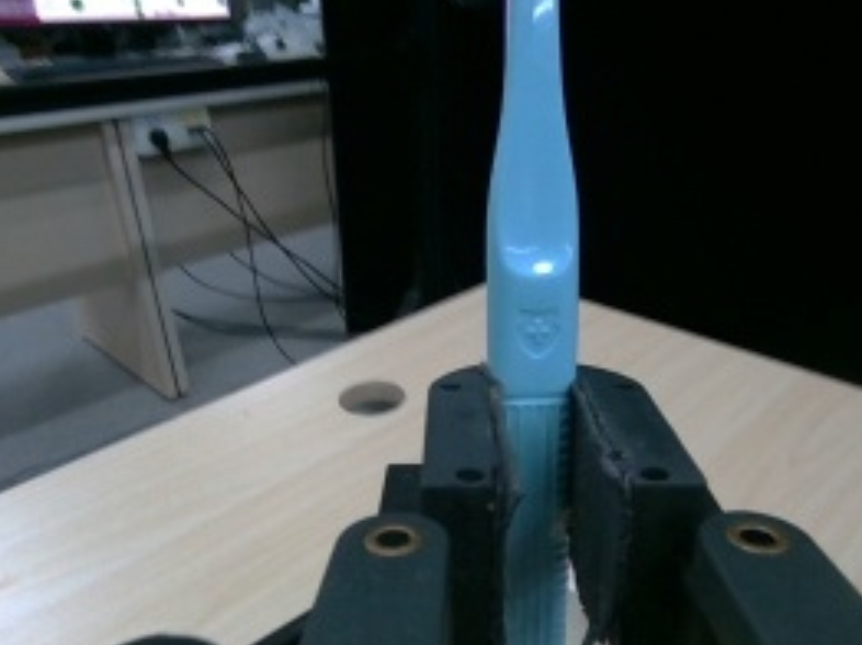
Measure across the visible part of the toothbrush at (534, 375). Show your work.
Actual size ~ 1.1 cm
Opposite edges: (495, 375), (574, 375)
Apparent size = 574 - 495 = 79 px
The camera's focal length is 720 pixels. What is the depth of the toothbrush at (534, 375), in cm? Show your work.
Distance = focal length * actual size / apparent size = 720 * 1.1 / 79 = 10.0 cm
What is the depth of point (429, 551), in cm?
6.9
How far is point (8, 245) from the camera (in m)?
1.285
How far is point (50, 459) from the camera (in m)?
1.471
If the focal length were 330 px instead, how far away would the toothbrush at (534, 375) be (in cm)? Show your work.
Distance = focal length * actual size / apparent size = 330 * 1.1 / 79 = 4.6 cm
